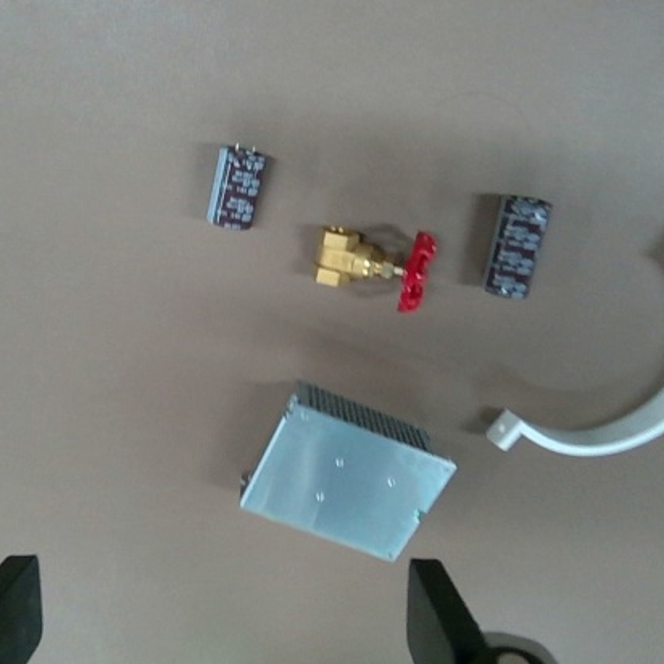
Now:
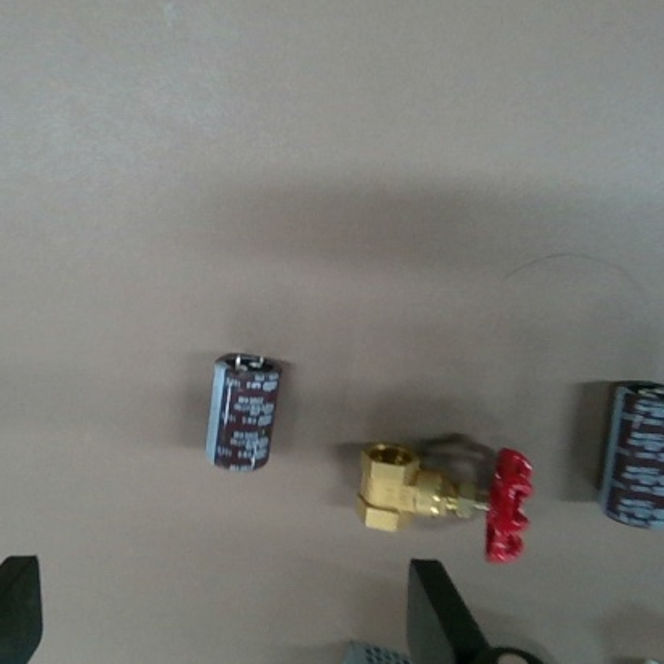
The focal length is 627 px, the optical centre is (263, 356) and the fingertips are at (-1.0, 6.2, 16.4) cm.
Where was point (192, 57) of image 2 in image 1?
out of view
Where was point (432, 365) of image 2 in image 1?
[376, 168]
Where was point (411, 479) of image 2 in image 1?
[352, 247]
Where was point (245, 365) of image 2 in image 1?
[242, 151]
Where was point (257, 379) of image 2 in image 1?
[250, 159]
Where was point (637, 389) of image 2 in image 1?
[516, 198]
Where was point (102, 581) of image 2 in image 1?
[117, 319]
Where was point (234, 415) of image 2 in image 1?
[231, 185]
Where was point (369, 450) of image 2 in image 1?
[325, 227]
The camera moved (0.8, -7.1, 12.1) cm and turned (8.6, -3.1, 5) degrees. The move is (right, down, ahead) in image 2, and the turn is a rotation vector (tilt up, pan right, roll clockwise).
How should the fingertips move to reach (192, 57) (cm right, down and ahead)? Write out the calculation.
In image 1: out of view, so can't triangulate
Depth by eye: about 25.9 cm
Right of the camera: about -2.9 cm
Down from the camera: about -12.5 cm
From the fingertips = (right, down, depth) - fingertips = (-2.9, -12.5, 25.9) - (-1.0, 6.2, 16.4) = (-1.9, -18.7, 9.5) cm
Would closing now pinch that exact spot? no
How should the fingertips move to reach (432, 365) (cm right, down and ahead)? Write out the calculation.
In image 1: (376, 168)
Lens distortion: small
With the camera's turn undone = (376, 168) rotated by (-8.6, 3.1, -5) degrees = (394, 255)
Disparity in y = 255 - 365 = -110 px
Pixels from centre = 255 - 356 = -101 px
Depth = (focal length * move down - pixels from centre * move ahead) / disparity = (627 * (-7.1) - (-101) * 12.1) / (-110) = (-4451.7 - (-1222.1)) / (-110) = -3229.6 / (-110) = 29.4 cm
Right of the camera = (x - centre x) * depth / focal length = (432 - 263) * 29.4 / 627 = 7.9 cm
Down from the camera = (y - centre y) * depth / focal length = (365 - 356) * 29.4 / 627 = 0.4 cm
From the fingertips = (right, down, depth) - fingertips = (7.9, 0.4, 29.4) - (-1.0, 6.2, 16.4) = (8.9, -5.8, 13.0) cm
Would closing now pinch that exact spot? no
